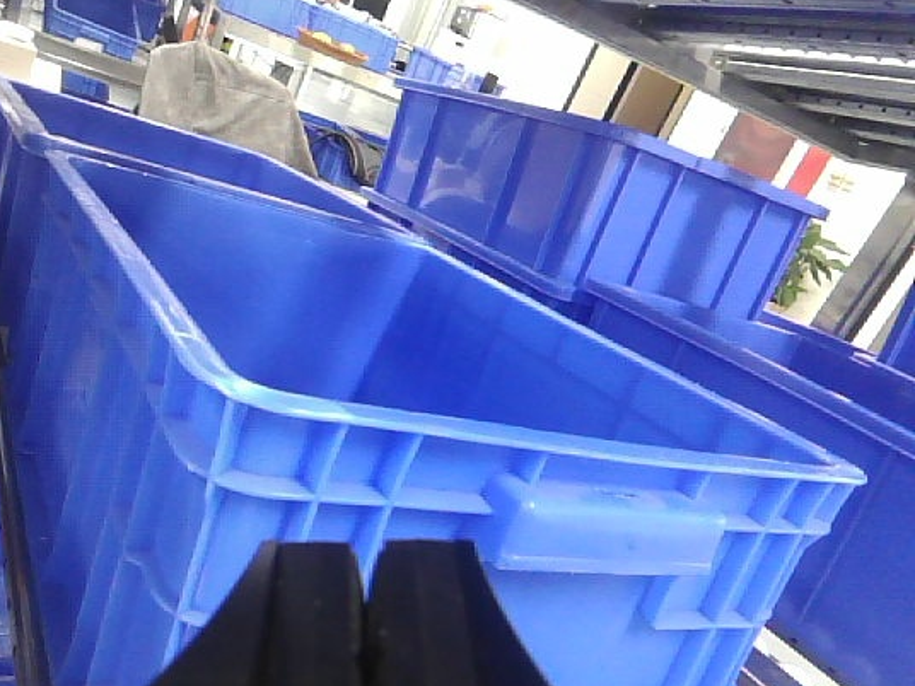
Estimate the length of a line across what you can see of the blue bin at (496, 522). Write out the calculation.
Physical size ~ 40.9 cm
Edges: (11, 438), (790, 574)
Size in the image = sqrt((790 - 11)**2 + (574 - 438)**2) = 791 px
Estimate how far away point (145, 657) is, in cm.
26.5
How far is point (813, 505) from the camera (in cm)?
37.3
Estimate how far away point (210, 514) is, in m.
0.24
